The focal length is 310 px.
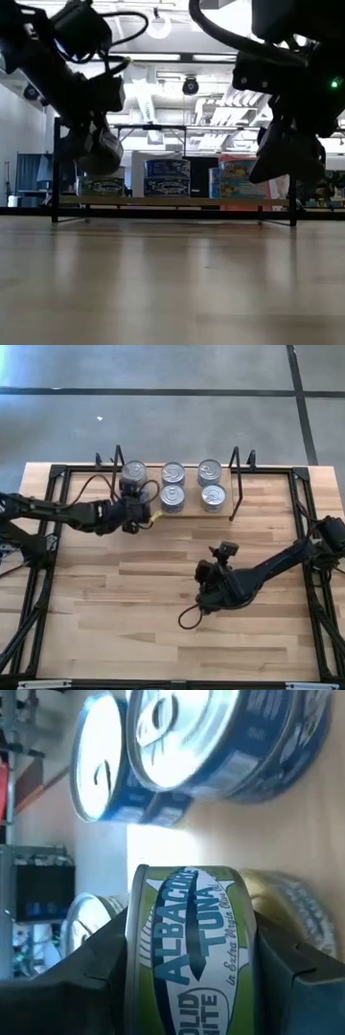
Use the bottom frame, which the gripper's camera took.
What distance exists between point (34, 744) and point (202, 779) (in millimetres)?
3998

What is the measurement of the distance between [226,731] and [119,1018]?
10.3cm

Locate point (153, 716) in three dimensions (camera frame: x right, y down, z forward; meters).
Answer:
(-0.010, -0.073, 0.154)

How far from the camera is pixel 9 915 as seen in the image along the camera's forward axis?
2337 millimetres

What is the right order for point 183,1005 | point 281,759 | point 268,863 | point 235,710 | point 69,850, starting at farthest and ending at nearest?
point 69,850 → point 268,863 → point 281,759 → point 235,710 → point 183,1005

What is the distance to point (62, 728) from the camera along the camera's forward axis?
10.094 feet

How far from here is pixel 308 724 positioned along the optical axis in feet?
0.46

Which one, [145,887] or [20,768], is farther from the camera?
[20,768]

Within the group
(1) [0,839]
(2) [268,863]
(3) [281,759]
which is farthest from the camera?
(1) [0,839]

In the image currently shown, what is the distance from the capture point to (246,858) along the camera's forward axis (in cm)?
18.7

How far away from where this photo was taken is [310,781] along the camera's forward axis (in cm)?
15.9

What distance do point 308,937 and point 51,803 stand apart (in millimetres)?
3439

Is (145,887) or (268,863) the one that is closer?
(145,887)

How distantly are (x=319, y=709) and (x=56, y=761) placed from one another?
3403 mm

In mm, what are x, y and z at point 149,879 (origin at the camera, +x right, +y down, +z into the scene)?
(-7, 5, 89)

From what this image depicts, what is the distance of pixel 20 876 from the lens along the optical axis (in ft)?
7.75

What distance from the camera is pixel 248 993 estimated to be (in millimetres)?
73

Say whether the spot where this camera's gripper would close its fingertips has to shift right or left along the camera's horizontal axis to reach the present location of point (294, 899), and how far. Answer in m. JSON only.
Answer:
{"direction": "right", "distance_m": 0.048}

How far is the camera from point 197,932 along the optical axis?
0.08 metres

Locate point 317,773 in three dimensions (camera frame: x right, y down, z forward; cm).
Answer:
(7.1, -4.4, 15.6)

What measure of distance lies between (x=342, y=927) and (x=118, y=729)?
156mm

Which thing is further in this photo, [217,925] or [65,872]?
[65,872]

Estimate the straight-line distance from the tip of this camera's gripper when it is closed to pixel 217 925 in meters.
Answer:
0.03

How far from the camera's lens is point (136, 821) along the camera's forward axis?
0.21m

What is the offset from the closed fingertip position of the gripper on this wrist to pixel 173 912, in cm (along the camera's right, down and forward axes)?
(-0.4, -0.7, -2.9)

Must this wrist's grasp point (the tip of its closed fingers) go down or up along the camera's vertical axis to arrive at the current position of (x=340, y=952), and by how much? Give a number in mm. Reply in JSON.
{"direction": "down", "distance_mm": 20}

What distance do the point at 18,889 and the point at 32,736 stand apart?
178.6 cm
